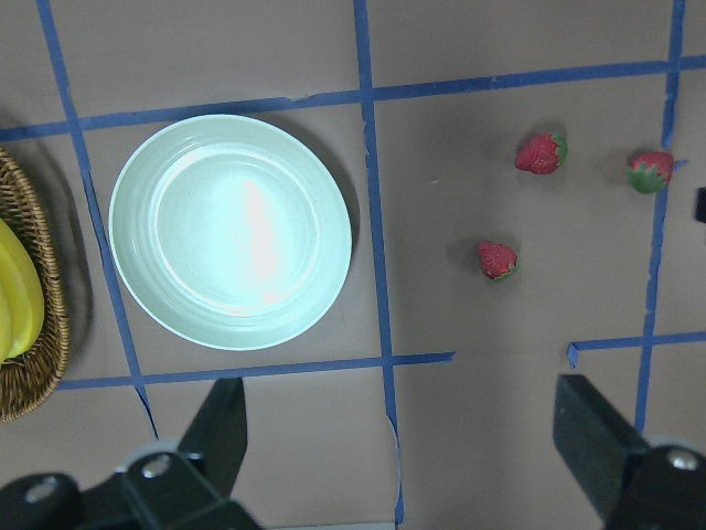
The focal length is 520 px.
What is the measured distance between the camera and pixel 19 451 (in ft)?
1.703

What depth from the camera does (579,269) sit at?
452 mm

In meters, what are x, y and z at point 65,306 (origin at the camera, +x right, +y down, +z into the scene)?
(-0.269, 0.039, 0.467)

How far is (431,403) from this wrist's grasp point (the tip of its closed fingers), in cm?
35.5

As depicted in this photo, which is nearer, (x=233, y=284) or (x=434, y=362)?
(x=233, y=284)

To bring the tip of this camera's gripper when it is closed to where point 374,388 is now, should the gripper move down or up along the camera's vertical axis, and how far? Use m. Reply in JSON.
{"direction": "down", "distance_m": 0.080}

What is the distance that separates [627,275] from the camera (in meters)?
0.453

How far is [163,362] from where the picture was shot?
48.4 centimetres

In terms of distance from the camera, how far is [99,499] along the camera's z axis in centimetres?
9.7

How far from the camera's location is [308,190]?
42.0cm

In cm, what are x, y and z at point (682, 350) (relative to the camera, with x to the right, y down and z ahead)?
(29.7, 8.1, 47.6)

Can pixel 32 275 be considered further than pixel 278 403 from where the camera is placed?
No

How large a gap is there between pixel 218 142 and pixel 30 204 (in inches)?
6.11

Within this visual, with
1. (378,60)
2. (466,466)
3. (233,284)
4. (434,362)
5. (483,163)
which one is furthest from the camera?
(466,466)

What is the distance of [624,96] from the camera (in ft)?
1.326

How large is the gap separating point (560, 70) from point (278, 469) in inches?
17.66

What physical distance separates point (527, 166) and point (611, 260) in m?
0.125

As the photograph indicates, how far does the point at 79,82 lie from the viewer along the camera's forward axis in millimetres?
404

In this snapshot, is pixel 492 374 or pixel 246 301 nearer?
pixel 246 301

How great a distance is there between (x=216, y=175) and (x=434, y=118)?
18.1cm

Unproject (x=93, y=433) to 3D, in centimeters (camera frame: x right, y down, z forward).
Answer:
(-26.7, 16.9, 51.1)

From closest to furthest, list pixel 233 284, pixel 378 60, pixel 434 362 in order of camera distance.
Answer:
pixel 378 60
pixel 233 284
pixel 434 362

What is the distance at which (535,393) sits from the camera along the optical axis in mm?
492

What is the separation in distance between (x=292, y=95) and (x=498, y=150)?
17.0cm

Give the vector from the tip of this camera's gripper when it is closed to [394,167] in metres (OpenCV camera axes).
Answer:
(0.015, -0.117, 0.264)

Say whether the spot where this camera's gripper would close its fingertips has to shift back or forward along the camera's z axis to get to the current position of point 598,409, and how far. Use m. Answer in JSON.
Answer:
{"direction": "back", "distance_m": 0.038}

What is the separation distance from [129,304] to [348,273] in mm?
199
